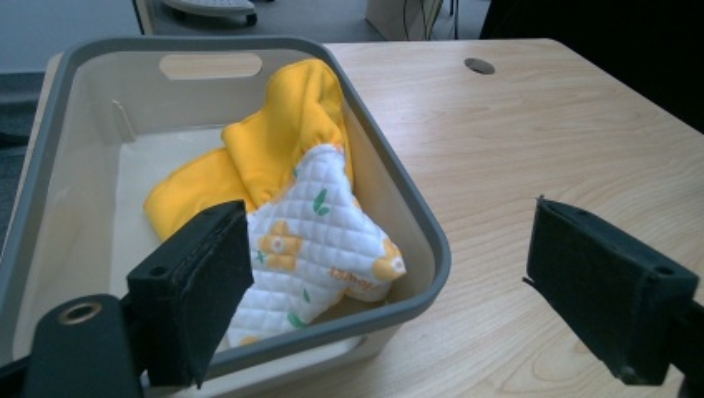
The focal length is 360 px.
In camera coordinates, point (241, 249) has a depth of 0.092 m.
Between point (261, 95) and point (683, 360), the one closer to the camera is point (683, 360).
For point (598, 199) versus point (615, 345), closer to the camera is point (615, 345).
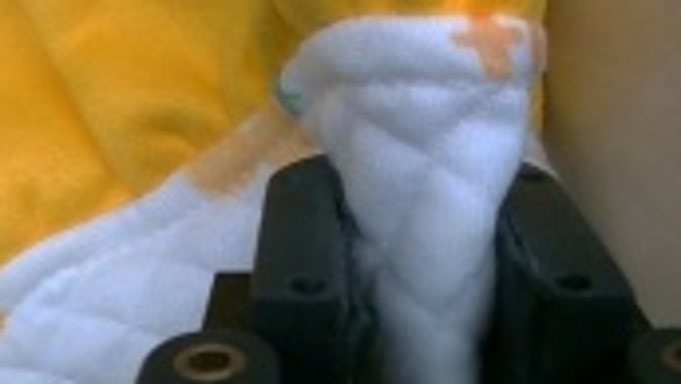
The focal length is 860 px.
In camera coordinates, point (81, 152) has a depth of 0.122 m.
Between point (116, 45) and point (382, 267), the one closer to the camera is point (382, 267).
